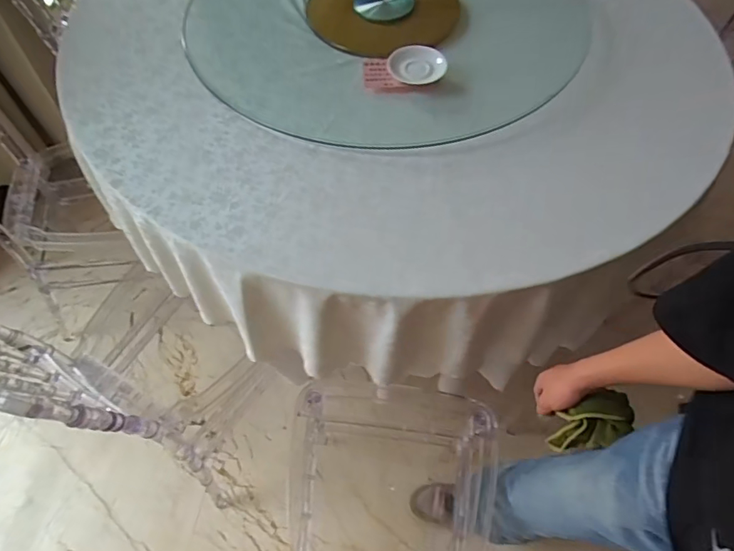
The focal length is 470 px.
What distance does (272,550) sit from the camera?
127.8cm

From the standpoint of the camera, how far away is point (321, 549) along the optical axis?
1.278 meters

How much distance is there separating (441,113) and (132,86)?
698 millimetres

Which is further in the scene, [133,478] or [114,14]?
[133,478]

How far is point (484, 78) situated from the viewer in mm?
1252

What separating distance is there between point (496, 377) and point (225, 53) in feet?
3.356

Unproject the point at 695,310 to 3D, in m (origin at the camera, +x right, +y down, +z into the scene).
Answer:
(0.251, 0.027, 0.357)

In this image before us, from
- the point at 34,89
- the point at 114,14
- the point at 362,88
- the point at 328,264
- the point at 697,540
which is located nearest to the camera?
the point at 697,540

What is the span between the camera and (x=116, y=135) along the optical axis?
95.7 cm

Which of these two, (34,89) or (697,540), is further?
(34,89)

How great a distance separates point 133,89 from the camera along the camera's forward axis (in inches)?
40.68

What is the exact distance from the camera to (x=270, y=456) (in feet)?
4.625

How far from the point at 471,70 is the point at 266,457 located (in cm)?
126.4

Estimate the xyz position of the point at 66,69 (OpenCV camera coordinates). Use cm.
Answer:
(-66.8, -45.8, 103.7)

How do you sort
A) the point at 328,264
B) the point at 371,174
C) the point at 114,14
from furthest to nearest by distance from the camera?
the point at 114,14 → the point at 371,174 → the point at 328,264

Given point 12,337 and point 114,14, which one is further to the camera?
point 114,14

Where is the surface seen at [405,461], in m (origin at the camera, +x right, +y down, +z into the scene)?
(0.116, 0.563, 1.409)

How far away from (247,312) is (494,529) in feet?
2.387

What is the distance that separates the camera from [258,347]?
1.009m

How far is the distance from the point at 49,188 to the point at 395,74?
3.936 ft

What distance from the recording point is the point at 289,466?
4.598 ft

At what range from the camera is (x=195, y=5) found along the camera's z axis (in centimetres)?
120.8

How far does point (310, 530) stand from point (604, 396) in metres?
0.976
